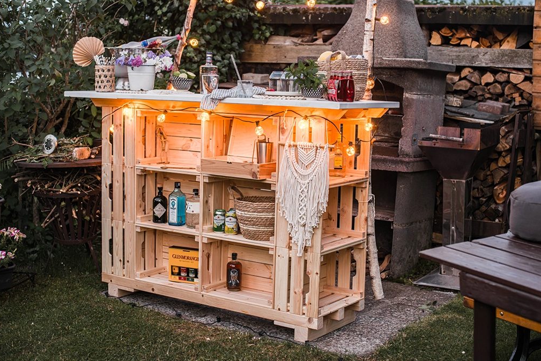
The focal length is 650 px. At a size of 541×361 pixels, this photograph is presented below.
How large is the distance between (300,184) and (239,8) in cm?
307

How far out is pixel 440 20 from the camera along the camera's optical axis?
18.3ft

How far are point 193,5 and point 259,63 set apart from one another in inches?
64.2

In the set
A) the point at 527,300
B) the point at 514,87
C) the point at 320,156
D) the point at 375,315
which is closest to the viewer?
the point at 527,300

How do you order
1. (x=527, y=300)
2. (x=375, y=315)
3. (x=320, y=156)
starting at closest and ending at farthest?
(x=527, y=300)
(x=320, y=156)
(x=375, y=315)

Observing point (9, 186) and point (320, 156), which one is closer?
point (320, 156)

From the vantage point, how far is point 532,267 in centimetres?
240

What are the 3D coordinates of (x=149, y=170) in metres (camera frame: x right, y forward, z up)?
(-0.84, 4.51, 0.07)

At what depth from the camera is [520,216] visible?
107 inches

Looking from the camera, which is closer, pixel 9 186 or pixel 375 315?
pixel 375 315

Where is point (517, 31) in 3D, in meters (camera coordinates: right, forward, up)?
(2.08, 5.43, 1.25)

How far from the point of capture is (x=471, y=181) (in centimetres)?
531

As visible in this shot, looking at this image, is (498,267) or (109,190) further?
(109,190)

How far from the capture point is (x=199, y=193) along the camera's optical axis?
14.6 feet

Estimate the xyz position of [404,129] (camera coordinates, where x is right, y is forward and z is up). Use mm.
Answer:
(1062, 5104, 402)

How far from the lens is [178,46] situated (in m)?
4.98

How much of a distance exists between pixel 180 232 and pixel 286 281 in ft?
2.99

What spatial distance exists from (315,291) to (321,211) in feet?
1.63

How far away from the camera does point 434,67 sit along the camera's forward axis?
5.00 m

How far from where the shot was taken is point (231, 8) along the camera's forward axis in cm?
620

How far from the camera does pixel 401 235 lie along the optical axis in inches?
205

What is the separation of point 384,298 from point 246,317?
109 centimetres

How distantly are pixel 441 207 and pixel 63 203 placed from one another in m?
3.21
